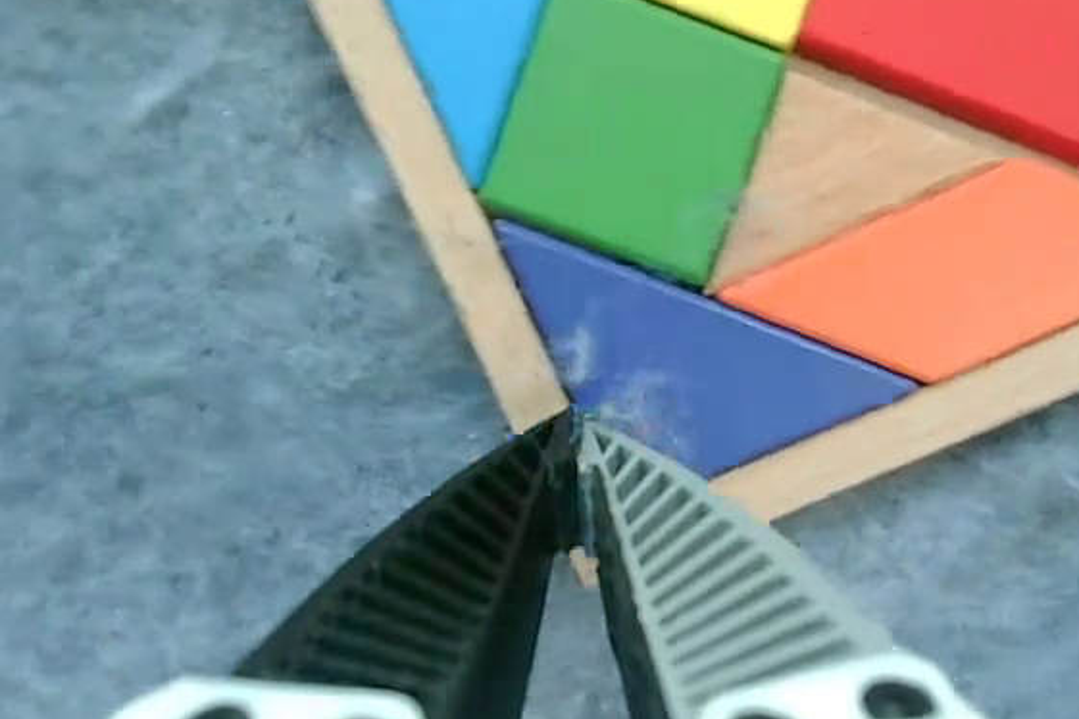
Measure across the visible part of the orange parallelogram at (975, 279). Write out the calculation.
Actual span ≈ 2.6 cm
Edge pixels: (937, 191), (1008, 353)
Apparent span = √((1008 - 937)² + (353 - 191)²) = 177 px
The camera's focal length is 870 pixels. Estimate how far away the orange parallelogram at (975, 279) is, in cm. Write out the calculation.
Depth = focal length × actual span / apparent span = 870 × 2.6 / 177 = 12.8 cm
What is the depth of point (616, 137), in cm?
12.7
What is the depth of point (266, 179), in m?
0.135
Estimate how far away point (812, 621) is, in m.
0.085
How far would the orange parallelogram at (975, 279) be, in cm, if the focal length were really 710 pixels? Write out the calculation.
Depth = focal length × actual span / apparent span = 710 × 2.6 / 177 = 10.4 cm
